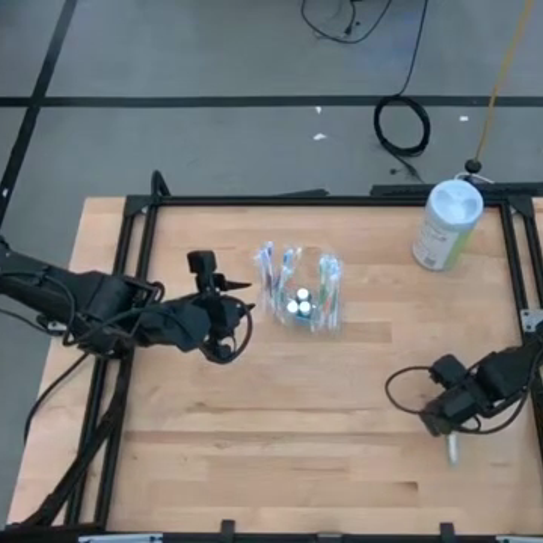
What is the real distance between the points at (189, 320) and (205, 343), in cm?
15.2
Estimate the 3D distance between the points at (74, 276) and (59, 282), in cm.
2.1
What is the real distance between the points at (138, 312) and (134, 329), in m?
0.02
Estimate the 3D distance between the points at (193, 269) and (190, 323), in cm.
14.0
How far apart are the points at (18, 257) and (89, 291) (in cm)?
11.9
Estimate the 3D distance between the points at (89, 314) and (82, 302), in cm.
2.2
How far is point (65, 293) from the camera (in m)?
0.64
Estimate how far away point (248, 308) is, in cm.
80.6
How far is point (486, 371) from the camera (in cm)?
75.1
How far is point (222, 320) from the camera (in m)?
0.69
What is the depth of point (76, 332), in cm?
88.9
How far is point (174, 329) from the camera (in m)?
0.61
